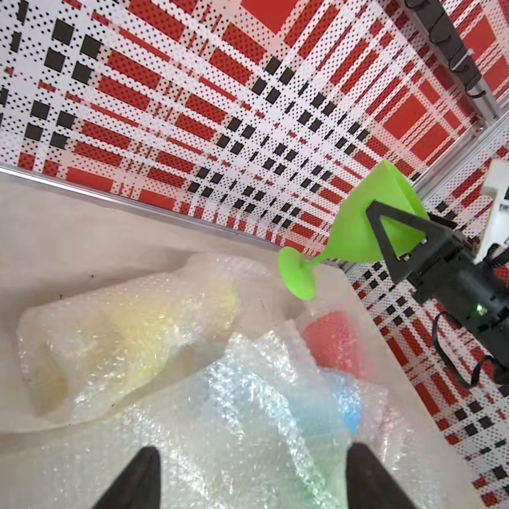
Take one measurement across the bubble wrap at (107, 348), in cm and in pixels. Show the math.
Actual size ≈ 25.4 cm
Edges: (23, 376), (251, 302)
Apparent size = √((251 − 23)² + (376 − 302)²) = 240 px
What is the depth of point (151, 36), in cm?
42.5
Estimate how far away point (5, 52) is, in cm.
38.7
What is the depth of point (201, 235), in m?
0.611
